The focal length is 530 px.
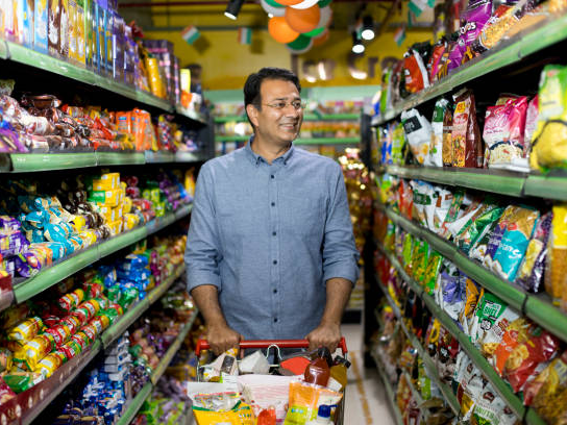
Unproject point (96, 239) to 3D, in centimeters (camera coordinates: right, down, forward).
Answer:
(-84, 12, 235)

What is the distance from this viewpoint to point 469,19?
2.14m

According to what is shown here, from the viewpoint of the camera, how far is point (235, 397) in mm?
1654

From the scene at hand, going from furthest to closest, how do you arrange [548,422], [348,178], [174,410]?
[348,178] → [174,410] → [548,422]

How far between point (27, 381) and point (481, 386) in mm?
1659

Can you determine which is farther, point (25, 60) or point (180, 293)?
point (180, 293)

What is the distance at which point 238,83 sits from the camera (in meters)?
8.82

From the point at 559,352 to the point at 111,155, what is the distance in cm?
202

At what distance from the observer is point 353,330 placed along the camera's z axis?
233 inches

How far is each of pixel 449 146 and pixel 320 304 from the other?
96cm

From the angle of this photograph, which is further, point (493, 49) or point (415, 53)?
point (415, 53)

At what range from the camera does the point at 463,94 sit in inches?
87.8

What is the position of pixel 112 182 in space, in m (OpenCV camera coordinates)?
(-0.89, -0.15, 2.71)

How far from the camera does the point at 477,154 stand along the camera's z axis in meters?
2.13

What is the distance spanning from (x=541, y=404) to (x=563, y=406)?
79 millimetres

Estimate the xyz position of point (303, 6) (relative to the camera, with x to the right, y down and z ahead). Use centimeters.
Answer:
(17, -169, 433)

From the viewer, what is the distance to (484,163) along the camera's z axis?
6.82ft

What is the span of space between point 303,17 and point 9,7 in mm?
3878

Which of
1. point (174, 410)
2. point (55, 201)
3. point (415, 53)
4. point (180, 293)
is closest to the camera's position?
point (55, 201)

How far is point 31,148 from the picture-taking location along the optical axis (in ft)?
5.59

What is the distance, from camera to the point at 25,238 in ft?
6.25

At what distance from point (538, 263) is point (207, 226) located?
147cm

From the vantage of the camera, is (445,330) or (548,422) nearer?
(548,422)
